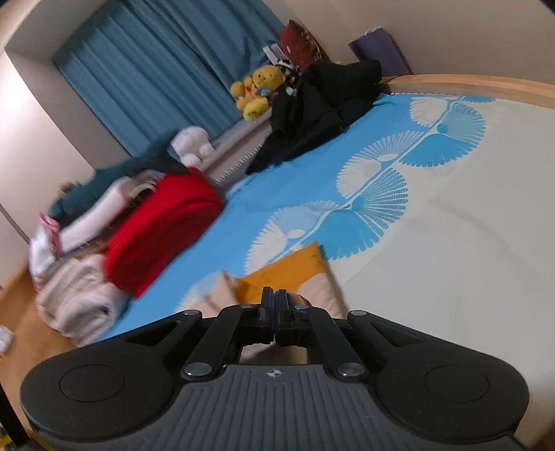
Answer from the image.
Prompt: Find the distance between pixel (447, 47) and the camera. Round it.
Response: Roughly 70 centimeters

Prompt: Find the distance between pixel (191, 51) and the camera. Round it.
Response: Roughly 160 centimeters

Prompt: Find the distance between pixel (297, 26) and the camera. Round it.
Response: Roughly 107 centimeters

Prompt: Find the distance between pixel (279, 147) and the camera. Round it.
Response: Roughly 105 centimeters

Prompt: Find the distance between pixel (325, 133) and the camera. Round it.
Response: Roughly 86 centimeters

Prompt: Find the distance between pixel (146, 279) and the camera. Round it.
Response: Roughly 100 centimeters

